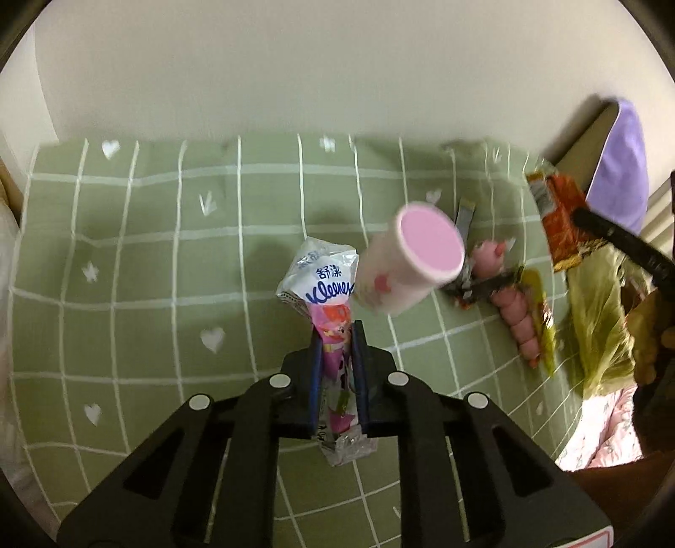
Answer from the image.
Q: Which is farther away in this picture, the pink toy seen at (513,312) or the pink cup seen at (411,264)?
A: pink toy
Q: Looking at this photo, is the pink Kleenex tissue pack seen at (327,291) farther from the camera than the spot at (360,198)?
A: No.
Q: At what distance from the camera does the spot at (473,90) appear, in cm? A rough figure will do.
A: 18
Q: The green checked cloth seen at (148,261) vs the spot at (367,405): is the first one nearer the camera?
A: No.
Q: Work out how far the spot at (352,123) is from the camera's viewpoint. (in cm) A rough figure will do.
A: 20
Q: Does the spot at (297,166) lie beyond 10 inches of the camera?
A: No.
